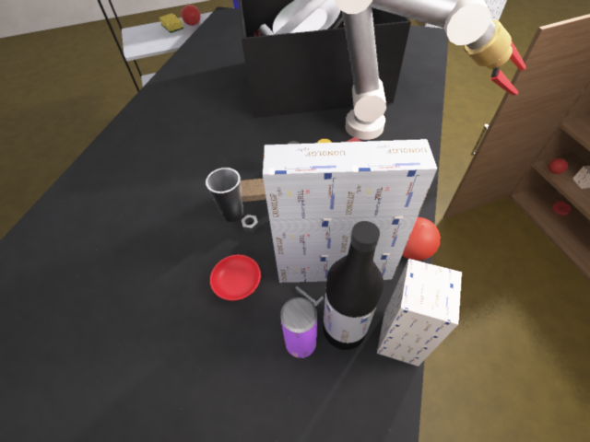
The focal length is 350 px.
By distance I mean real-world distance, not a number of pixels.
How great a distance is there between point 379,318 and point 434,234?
185mm

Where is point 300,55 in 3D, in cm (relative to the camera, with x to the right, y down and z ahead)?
(1.2, -40.3, 85.7)

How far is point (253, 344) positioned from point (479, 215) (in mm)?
1464

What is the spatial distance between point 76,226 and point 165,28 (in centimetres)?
110.6

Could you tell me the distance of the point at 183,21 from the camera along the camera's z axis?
1.54m

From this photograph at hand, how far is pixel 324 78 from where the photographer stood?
91.5 cm

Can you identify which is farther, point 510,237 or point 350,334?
point 510,237

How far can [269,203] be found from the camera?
0.49 meters

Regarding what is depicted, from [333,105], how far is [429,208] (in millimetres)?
410

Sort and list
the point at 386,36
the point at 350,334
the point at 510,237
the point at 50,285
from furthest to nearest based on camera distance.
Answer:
the point at 510,237
the point at 386,36
the point at 50,285
the point at 350,334

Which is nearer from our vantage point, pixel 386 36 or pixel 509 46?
pixel 509 46

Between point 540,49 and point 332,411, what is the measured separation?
3.749ft

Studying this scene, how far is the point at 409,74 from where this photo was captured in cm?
108.6

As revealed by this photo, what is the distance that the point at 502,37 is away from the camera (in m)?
0.70

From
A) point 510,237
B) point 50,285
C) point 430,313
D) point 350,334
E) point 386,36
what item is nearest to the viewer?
point 430,313

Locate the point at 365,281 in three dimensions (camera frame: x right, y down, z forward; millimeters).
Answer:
(86, 74, 430)

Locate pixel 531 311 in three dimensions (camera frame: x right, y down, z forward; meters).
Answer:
(0.941, 0.361, 1.399)

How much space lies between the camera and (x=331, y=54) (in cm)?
86.5

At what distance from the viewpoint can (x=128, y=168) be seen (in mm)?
884

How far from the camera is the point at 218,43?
4.068 feet

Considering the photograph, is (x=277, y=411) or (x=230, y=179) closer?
(x=277, y=411)

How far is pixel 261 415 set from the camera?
54.6cm

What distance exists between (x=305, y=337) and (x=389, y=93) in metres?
0.74
